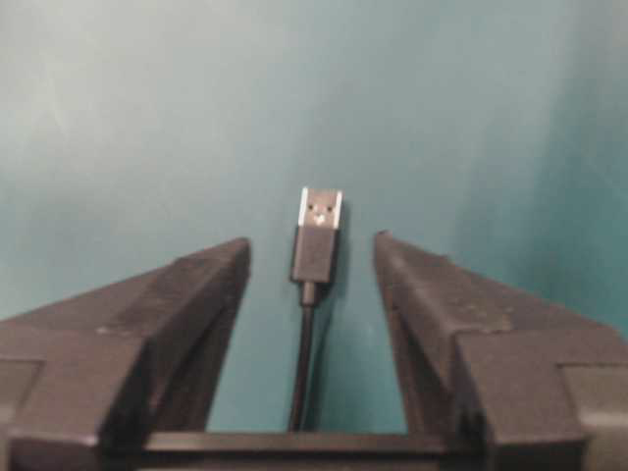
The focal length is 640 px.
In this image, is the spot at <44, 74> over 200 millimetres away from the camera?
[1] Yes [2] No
[2] No
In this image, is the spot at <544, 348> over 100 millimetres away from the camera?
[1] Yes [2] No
[2] No
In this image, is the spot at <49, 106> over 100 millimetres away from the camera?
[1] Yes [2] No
[1] Yes
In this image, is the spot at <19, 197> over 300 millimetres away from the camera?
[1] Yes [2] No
[2] No
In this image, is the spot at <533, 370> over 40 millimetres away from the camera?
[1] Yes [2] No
[1] Yes
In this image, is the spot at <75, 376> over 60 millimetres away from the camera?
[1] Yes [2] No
[1] Yes
